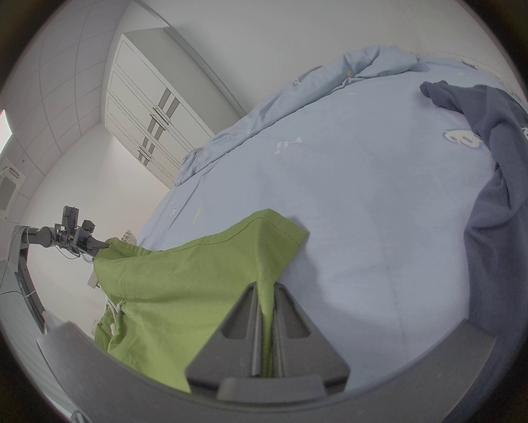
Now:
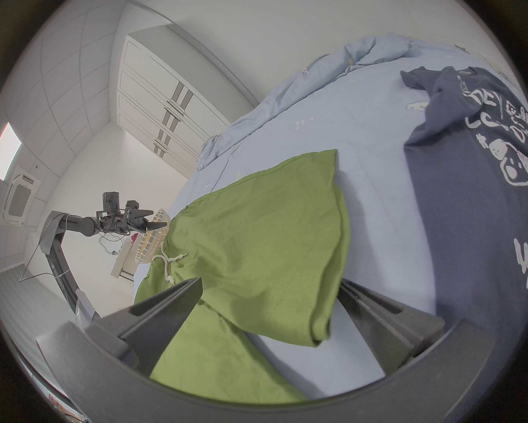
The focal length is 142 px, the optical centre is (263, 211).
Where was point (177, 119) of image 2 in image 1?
[162, 127]
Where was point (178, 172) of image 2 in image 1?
[161, 182]
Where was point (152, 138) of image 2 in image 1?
[137, 144]
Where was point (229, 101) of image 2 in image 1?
[216, 113]
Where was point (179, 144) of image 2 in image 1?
[163, 154]
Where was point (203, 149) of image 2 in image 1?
[184, 162]
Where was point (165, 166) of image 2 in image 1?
[148, 175]
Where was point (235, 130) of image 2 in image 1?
[215, 145]
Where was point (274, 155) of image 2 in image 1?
[242, 192]
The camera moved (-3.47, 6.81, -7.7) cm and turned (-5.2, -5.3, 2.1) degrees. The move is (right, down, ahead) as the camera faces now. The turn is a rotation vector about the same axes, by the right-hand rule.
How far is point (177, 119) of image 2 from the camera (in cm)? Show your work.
Same point in image 1: (162, 127)
Lens distortion: too large to triangulate
Depth by eye ≈ 121.0 cm
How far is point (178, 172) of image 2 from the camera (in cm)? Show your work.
Same point in image 1: (161, 182)
Lens distortion: too large to triangulate
Depth by eye ≈ 217.4 cm
